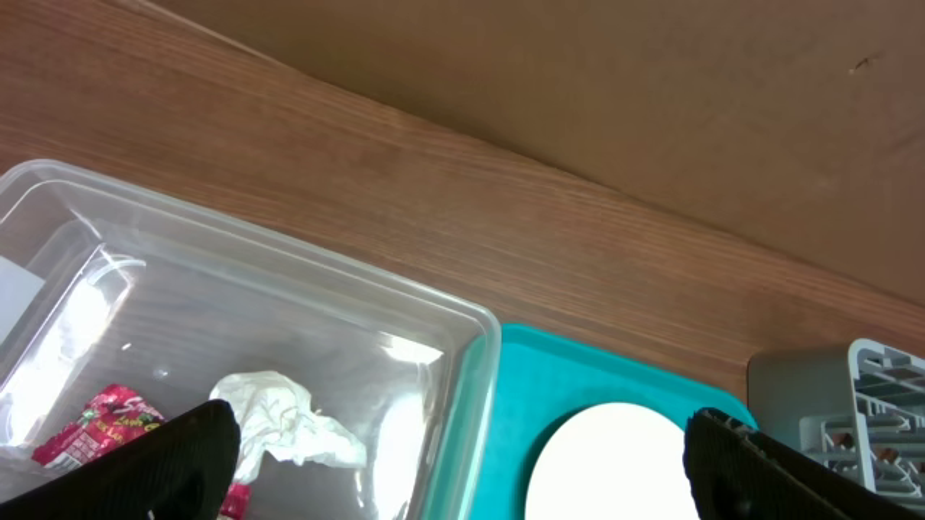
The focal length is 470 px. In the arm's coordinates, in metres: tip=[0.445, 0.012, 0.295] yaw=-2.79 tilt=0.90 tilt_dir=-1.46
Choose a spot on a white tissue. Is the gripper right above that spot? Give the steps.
White tissue: pixel (284, 431)
Spot straight below the gripper: (352, 452)
Error right in the picture ≈ -0.049 m
Error up in the picture ≈ 0.013 m
Picture right, in the arm's axes = (cos(yaw), sin(yaw)) = (cos(-2.79), sin(-2.79)) = (-0.939, -0.344)
Picture up, in the arm's axes = (-sin(yaw), cos(yaw)) = (0.344, -0.939)
Move = error right × picture right + error up × picture up = -0.049 × (-0.939, -0.344) + 0.013 × (0.344, -0.939) = (0.050, 0.005) m
Target = tip + move = (0.445, 0.012) + (0.050, 0.005) = (0.495, 0.017) m
Length of the move = √(0.050² + 0.005²) = 0.050 m
Lined up (within 0.02 m)? 0.050 ≥ 0.02, so no
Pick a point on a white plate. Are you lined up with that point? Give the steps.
White plate: pixel (609, 470)
Spot straight below the gripper: (352, 452)
Error right in the picture ≈ 0.223 m
Error up in the picture ≈ -0.010 m
Picture right, in the arm's axes = (cos(yaw), sin(yaw)) = (cos(-2.79), sin(-2.79)) = (-0.939, -0.344)
Picture up, in the arm's axes = (-sin(yaw), cos(yaw)) = (0.344, -0.939)
Move = error right × picture right + error up × picture up = 0.223 × (-0.939, -0.344) + (-0.010) × (0.344, -0.939) = (-0.213, -0.067) m
Target = tip + move = (0.445, 0.012) + (-0.213, -0.067) = (0.232, -0.055) m
Length of the move = √((-0.213)² + (-0.067)²) = 0.223 m
Lined up (within 0.02 m)? 0.223 ≥ 0.02, so no
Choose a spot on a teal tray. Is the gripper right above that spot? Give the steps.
Teal tray: pixel (560, 376)
Spot straight below the gripper: (352, 452)
Error right in the picture ≈ 0.181 m
Error up in the picture ≈ 0.069 m
Picture right, in the arm's axes = (cos(yaw), sin(yaw)) = (cos(-2.79), sin(-2.79)) = (-0.939, -0.344)
Picture up, in the arm's axes = (-sin(yaw), cos(yaw)) = (0.344, -0.939)
Move = error right × picture right + error up × picture up = 0.181 × (-0.939, -0.344) + 0.069 × (0.344, -0.939) = (-0.146, -0.127) m
Target = tip + move = (0.445, 0.012) + (-0.146, -0.127) = (0.299, -0.115) m
Length of the move = √((-0.146)² + (-0.127)²) = 0.194 m
Lined up (within 0.02 m)? 0.194 ≥ 0.02, so no
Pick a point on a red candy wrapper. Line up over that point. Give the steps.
Red candy wrapper: pixel (120, 418)
Spot straight below the gripper: (352, 452)
Error right in the picture ≈ -0.152 m
Error up in the picture ≈ 0.018 m
Picture right, in the arm's axes = (cos(yaw), sin(yaw)) = (cos(-2.79), sin(-2.79)) = (-0.939, -0.344)
Picture up, in the arm's axes = (-sin(yaw), cos(yaw)) = (0.344, -0.939)
Move = error right × picture right + error up × picture up = -0.152 × (-0.939, -0.344) + 0.018 × (0.344, -0.939) = (0.149, 0.035) m
Target = tip + move = (0.445, 0.012) + (0.149, 0.035) = (0.594, 0.047) m
Length of the move = √(0.149² + 0.035²) = 0.153 m
Lined up before moving (within 0.02 m)? 0.153 ≥ 0.02, so no
